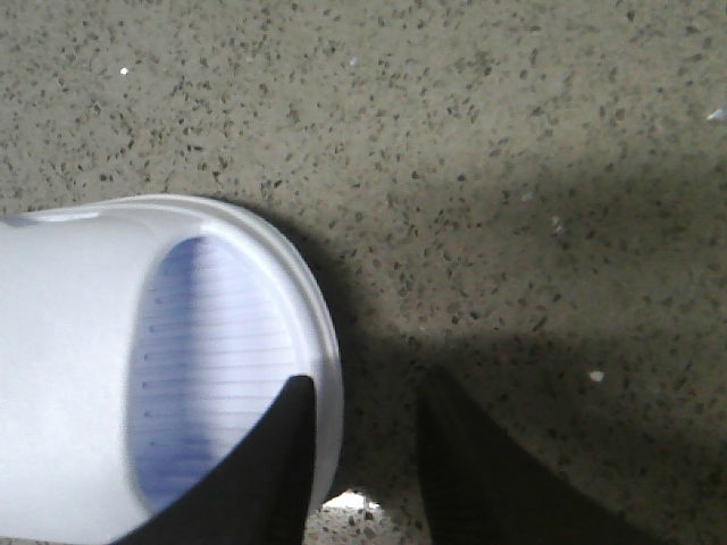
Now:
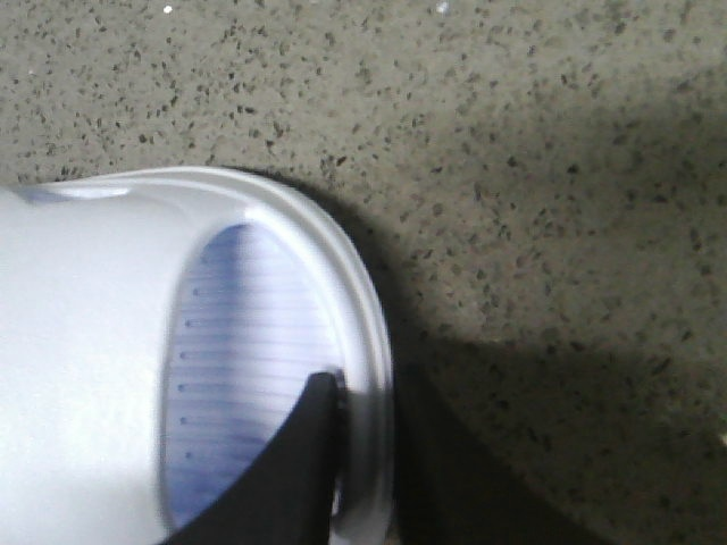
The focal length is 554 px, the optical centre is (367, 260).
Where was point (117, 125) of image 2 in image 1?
[79, 168]
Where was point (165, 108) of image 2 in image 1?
[123, 151]
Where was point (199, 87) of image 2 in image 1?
[153, 132]
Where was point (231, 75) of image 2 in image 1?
[180, 121]
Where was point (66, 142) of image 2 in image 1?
[32, 185]
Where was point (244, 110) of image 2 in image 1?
[193, 148]
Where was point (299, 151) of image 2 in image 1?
[241, 178]
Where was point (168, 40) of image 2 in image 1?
[125, 95]
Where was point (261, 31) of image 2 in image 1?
[206, 85]
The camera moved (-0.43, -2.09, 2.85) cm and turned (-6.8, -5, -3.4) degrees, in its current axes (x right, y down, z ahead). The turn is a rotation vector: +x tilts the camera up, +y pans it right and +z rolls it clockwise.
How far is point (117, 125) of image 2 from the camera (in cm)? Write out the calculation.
In image 1: (79, 168)
Lens distortion: small
Without the rotation = (79, 168) rotated by (6.8, 5, 3.4) degrees = (138, 88)
Shift in y = 88 − 125 = -37 px
Pixels from centre = 88 − 260 = -172 px
Depth = (focal length × move down − pixels from centre × move ahead) ÷ shift = (554 × (-2.09) − (-172) × 2.85) ÷ (-37) = (-1157.86 − (-490.2)) ÷ (-37) = -667.66 ÷ (-37) = 18.0 cm
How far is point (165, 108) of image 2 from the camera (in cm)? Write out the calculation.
In image 1: (123, 151)
Lens distortion: small
Without the rotation = (123, 151) rotated by (6.8, 5, 3.4) degrees = (181, 73)
Shift in y = 73 − 108 = -35 px
Pixels from centre = 73 − 260 = -187 px
Depth = (focal length × move down − pixels from centre × move ahead) ÷ shift = (554 × (-2.09) − (-187) × 2.85) ÷ (-35) = (-1157.86 − (-532.95)) ÷ (-35) = -624.91 ÷ (-35) = 17.9 cm
